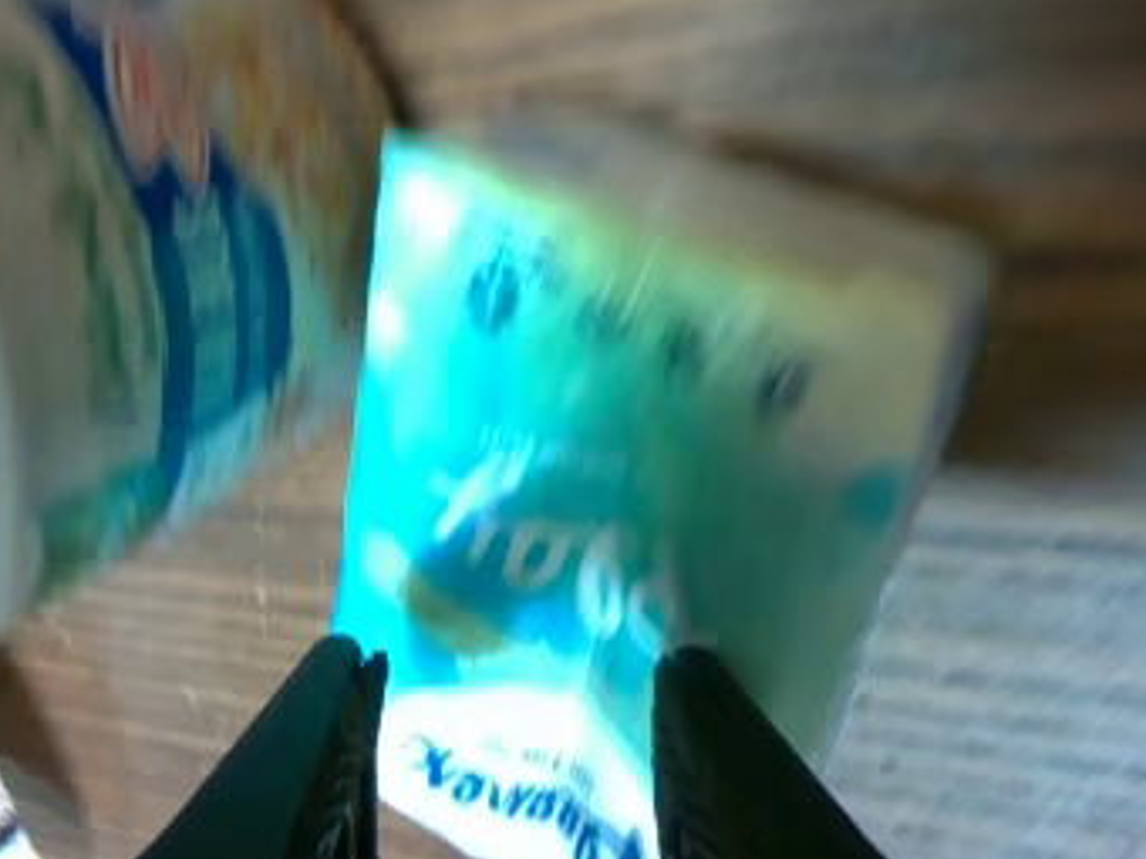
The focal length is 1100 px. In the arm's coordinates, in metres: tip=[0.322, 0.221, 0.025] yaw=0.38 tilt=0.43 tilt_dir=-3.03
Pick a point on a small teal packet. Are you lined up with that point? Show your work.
Small teal packet: at (672, 335)
Going straight down, the gripper lands at: (554, 685)
Gap right in the picture ≈ 0.008 m
Gap up in the picture ≈ 0.033 m
Picture right, in the arm's axes = (cos(yaw), sin(yaw)) = (cos(0.38), sin(0.38)) = (0.929, 0.371)
Picture up, in the arm's axes = (-sin(yaw), cos(yaw)) = (-0.371, 0.929)
Move = gap right · picture right + gap up · picture up = 0.008 · (0.929, 0.371) + 0.033 · (-0.371, 0.929) = (-0.005, 0.034) m
Goal = tip + move = (0.322, 0.221) + (-0.005, 0.034) = (0.317, 0.255) m
Length of the move = √((-0.005)² + 0.034²) = 0.034 m
Lined up (within 0.02 m)? 0.034 ≥ 0.02, so no
